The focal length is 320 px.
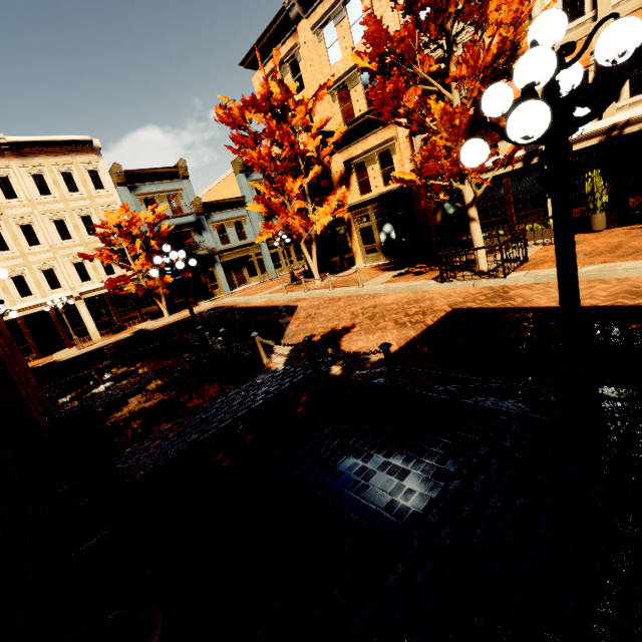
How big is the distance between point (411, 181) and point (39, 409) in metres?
13.1

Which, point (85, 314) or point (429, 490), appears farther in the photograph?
point (85, 314)

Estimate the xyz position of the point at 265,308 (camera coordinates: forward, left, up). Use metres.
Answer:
(16.91, 2.93, 0.66)

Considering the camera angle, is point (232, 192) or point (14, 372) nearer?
point (14, 372)

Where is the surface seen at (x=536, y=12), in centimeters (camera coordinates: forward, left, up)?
(1148, -769, 1103)

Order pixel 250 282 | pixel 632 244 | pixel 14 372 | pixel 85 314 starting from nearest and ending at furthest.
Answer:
pixel 14 372 < pixel 632 244 < pixel 85 314 < pixel 250 282

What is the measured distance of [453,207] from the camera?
16172 mm

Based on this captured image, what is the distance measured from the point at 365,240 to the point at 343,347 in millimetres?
13932

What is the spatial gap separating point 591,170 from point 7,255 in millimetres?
31307

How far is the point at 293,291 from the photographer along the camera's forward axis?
19.2 meters

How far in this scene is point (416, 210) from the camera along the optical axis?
1692 cm

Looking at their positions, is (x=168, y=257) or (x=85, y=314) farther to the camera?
(x=85, y=314)

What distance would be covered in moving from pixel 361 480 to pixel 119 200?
28234 mm

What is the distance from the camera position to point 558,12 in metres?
2.27

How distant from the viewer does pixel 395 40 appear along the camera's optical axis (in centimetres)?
803

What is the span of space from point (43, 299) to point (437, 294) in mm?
24868

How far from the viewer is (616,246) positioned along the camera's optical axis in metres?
9.54

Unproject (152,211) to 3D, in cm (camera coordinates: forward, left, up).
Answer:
(2338, 1224, 800)

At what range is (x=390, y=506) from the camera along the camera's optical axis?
314cm

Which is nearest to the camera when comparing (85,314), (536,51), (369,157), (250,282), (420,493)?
(536,51)

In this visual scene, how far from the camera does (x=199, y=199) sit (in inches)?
1055

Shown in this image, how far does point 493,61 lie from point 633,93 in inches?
263

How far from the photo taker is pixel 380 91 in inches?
344
